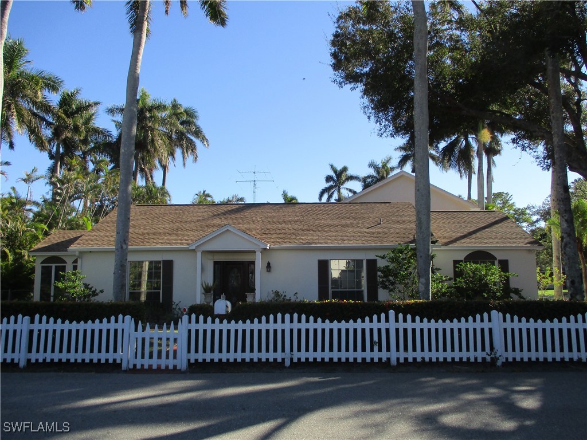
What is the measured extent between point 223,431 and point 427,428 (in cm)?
255

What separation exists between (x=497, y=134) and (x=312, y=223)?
21524mm

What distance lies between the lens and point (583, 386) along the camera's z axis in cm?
760

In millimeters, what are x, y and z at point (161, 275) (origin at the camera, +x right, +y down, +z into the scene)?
(-4662, 1980, 16062)

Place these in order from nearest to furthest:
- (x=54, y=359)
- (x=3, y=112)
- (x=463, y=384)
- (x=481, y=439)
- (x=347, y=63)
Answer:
(x=481, y=439), (x=463, y=384), (x=54, y=359), (x=347, y=63), (x=3, y=112)

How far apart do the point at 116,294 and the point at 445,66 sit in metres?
12.1

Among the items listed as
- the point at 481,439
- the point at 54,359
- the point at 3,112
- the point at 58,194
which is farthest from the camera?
the point at 58,194

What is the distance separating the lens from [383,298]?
15.8 metres

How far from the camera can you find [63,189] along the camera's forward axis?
31516mm

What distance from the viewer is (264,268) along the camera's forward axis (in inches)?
635

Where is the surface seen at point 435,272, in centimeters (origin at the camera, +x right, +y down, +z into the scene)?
(475, 175, 1512)

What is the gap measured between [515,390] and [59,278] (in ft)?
52.8

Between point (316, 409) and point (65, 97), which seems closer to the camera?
point (316, 409)

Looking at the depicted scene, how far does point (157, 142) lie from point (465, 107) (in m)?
26.4

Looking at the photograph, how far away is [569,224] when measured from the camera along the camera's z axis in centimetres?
1219

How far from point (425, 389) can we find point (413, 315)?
2499mm

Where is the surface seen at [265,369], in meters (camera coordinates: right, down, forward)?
(-0.57, 2.99, 9.08)

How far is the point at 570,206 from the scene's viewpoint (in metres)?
12.4

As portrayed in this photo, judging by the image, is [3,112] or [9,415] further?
[3,112]

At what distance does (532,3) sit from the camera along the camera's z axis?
12.8 meters

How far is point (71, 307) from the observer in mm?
10023

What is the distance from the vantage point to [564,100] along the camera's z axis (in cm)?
1430

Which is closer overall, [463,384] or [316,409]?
[316,409]
